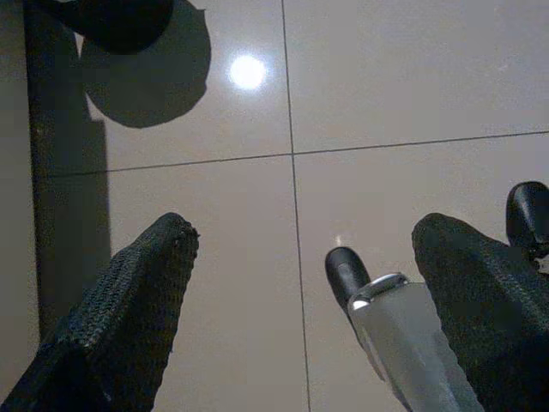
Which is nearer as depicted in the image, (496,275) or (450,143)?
(496,275)

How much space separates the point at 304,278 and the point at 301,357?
152 millimetres

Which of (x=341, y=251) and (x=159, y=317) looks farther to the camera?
(x=341, y=251)

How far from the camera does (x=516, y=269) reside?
6.9 cm

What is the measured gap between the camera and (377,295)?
0.291 meters

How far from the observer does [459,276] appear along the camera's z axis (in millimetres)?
80

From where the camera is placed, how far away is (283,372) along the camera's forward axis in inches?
26.63

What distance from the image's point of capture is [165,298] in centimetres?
8.1

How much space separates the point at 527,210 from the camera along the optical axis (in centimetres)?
59.4

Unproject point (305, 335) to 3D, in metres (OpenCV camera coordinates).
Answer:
(0.055, 0.248, 0.670)

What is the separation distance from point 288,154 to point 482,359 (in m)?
0.618

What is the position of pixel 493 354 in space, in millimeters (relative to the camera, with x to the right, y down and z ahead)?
(43, 29, 68)

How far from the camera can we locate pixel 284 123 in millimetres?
675

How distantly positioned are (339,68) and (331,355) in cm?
55.0

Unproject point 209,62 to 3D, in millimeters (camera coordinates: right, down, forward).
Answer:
(-133, -284, 688)

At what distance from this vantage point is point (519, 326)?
0.202 feet

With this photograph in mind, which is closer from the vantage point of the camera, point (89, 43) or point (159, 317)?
point (159, 317)

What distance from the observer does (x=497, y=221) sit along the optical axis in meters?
0.632

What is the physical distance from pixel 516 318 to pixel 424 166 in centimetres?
63.6

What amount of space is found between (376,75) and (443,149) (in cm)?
18.6

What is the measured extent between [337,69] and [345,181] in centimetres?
21.3
